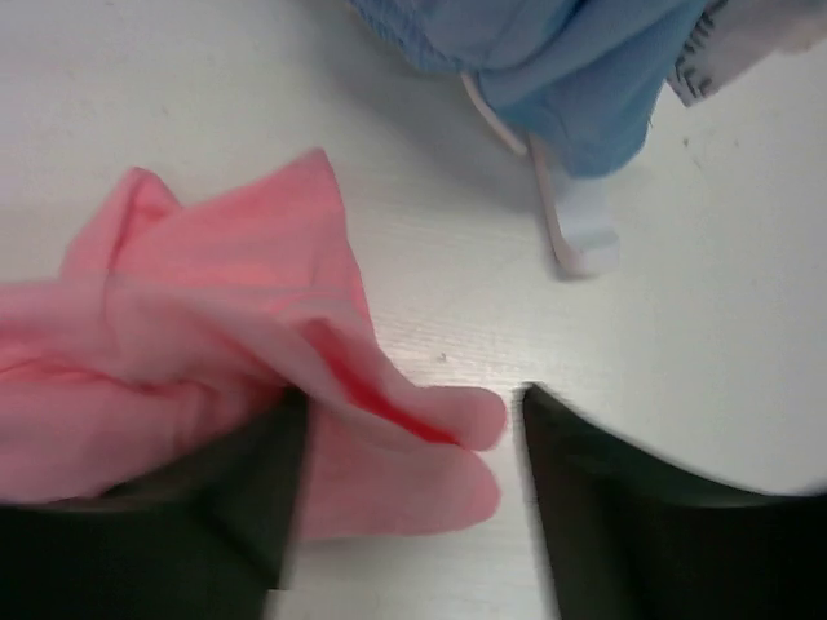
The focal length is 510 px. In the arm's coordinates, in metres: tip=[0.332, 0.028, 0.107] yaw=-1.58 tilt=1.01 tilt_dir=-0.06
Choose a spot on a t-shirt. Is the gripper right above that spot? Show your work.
T-shirt: pixel (220, 336)
Where the gripper would land: (397, 396)
Error right in the image ≈ -0.071 m
Error up in the image ≈ 0.025 m
Image right, in the arm's axes = (cos(yaw), sin(yaw)) = (cos(-1.58), sin(-1.58)) = (-0.009, -1.000)
Image up, in the arm's axes = (-sin(yaw), cos(yaw)) = (1.000, -0.009)
Move = error right * image right + error up * image up = -0.071 * (-0.009, -1.000) + 0.025 * (1.000, -0.009) = (0.026, 0.071) m
Goal = tip + move = (0.332, 0.028) + (0.026, 0.071) = (0.358, 0.099) m
Distance to move = sqrt(0.026^2 + 0.071^2) = 0.076 m
Lined up (within 0.02 m)? 0.076 >= 0.02, so no
